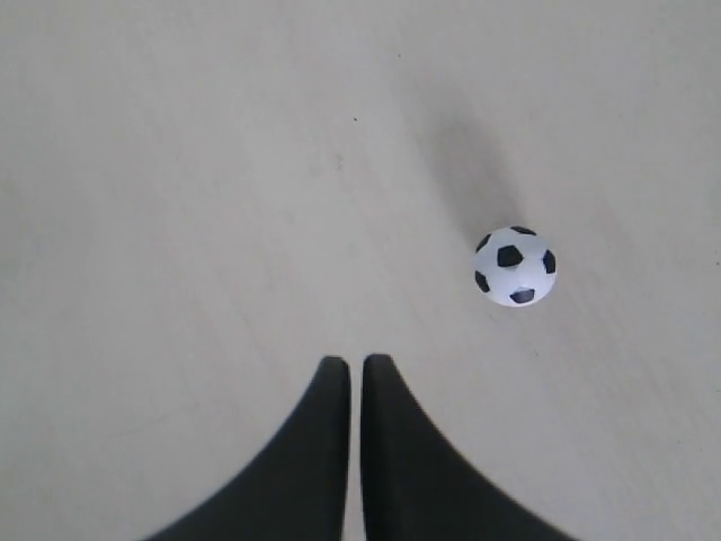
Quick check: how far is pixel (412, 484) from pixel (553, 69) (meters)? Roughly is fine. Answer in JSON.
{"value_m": 0.24}
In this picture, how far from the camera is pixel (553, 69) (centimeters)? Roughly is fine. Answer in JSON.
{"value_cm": 27}
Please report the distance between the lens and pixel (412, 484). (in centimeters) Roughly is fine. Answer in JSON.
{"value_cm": 7}
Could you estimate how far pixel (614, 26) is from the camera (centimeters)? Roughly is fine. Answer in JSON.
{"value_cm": 26}
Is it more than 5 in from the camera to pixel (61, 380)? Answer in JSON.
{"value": true}
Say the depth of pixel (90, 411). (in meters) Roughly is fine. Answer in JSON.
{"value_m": 0.31}
